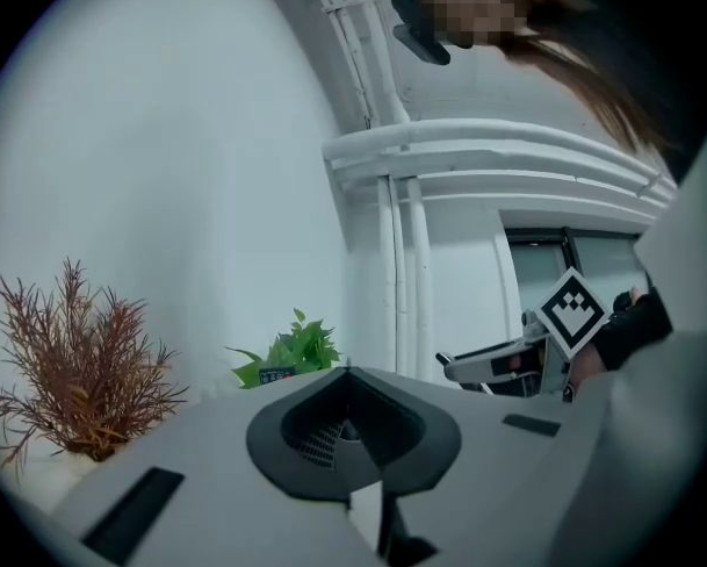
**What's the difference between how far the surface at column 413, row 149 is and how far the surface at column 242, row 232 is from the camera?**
Looks like 53.7 centimeters.

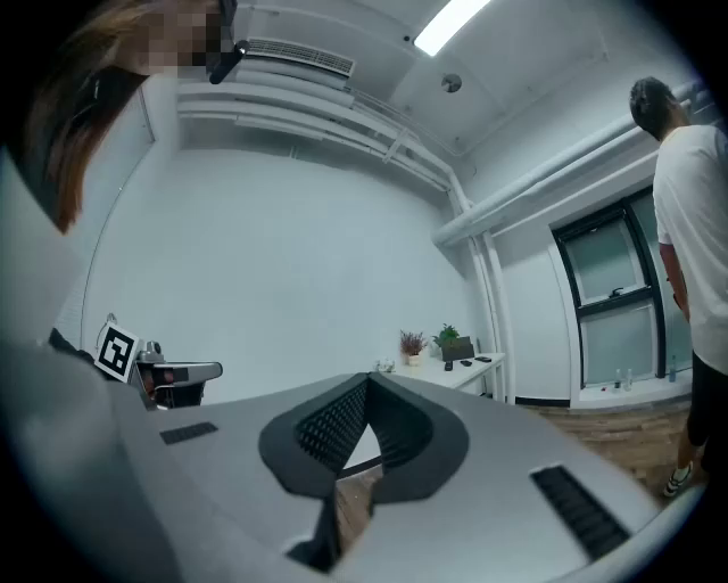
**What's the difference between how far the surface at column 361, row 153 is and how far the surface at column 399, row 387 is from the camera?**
Looks like 168.8 centimeters.

